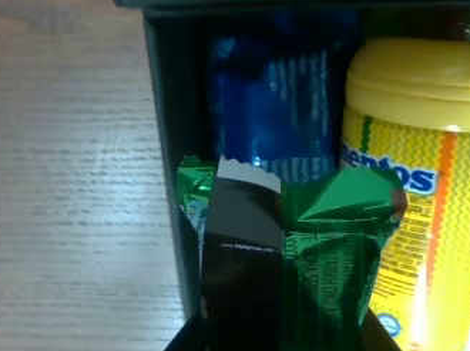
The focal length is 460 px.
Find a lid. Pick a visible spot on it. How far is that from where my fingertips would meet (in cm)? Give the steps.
Where the fingertips would meet: pixel (273, 328), depth ≈ 9.5 cm
Lid: pixel (469, 87), depth ≈ 10.7 cm
Ahead = object depth − fingertip depth = 10.7 − 9.5 = 1.2 cm
Right of the fingertips ≈ 4.5 cm
Down from the fingertips ≈ -5.2 cm
Total distance = √(ahead² + right² + down²) = √(1.2² + 4.5² + (-5.2)²) = 7.0 cm
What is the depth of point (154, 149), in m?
0.185
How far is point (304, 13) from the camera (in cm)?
13.5
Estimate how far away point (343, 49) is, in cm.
13.1
